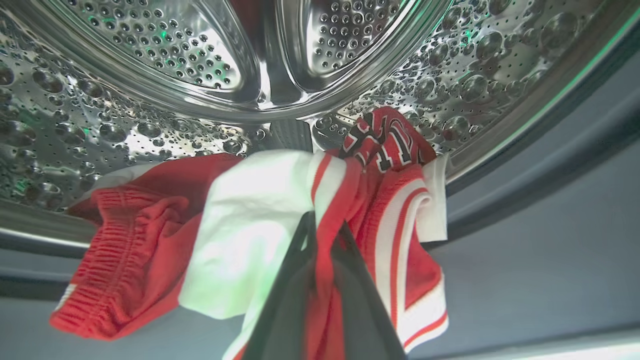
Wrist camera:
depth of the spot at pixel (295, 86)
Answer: 33.2 cm
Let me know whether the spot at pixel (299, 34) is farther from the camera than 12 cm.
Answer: yes
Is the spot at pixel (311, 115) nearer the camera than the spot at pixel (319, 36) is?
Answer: no
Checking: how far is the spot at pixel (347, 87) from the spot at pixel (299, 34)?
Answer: 9.0 cm
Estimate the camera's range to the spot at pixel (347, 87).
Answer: 33.3 cm
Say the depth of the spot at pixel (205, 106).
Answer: 33.6 cm
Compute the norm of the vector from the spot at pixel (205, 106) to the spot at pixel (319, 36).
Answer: 18.0 cm
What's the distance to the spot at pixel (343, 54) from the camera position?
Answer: 31.0 cm
